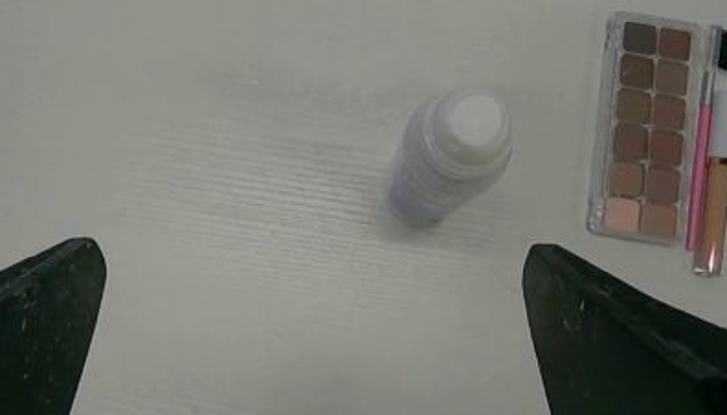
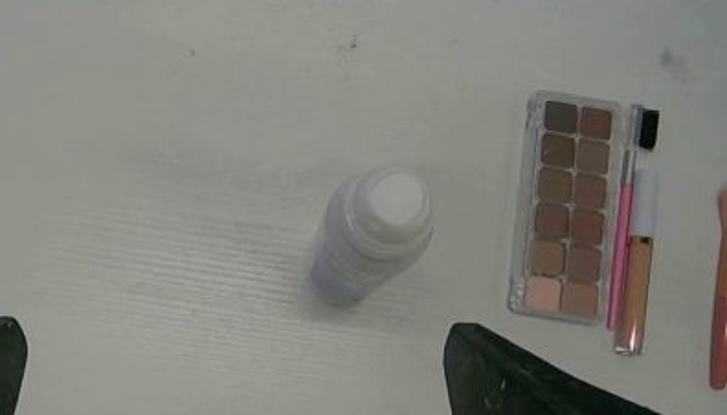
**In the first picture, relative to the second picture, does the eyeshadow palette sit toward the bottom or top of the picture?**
top

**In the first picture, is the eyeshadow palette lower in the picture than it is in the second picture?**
no

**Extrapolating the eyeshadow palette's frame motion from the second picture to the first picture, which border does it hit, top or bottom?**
top

